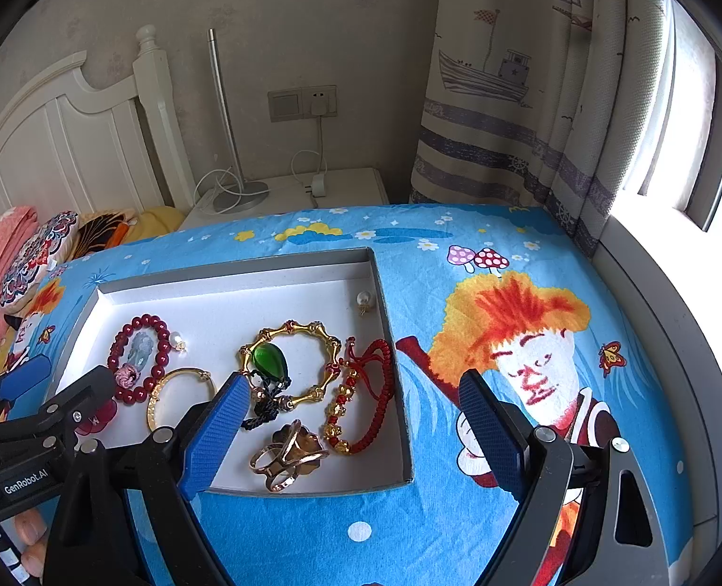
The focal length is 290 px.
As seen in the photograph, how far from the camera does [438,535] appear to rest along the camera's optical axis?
11.3 cm

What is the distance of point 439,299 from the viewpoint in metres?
0.230

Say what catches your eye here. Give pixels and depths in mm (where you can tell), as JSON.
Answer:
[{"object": "blue cartoon-print bed cover", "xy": [449, 530], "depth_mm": 114}, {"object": "gold bamboo-link bracelet", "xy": [307, 329]}]

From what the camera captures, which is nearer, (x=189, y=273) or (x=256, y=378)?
(x=256, y=378)

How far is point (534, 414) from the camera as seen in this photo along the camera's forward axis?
0.157 metres

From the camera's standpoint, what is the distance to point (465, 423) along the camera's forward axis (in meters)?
0.159

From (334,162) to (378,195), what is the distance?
204 mm

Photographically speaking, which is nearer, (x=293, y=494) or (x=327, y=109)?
(x=293, y=494)

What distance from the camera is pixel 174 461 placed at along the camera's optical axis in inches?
2.20

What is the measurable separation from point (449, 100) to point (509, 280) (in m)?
0.357

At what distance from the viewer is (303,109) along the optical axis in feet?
2.083

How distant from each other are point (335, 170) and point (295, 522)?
787 mm

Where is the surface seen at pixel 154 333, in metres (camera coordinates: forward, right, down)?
(0.208, -0.181, 0.035)

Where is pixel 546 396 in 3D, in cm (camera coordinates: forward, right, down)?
(16.6, 13.1, 7.2)

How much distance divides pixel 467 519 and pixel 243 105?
2.845 feet

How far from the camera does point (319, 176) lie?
2.096 feet

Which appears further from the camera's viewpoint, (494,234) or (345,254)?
(494,234)

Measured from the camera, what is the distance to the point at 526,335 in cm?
20.2
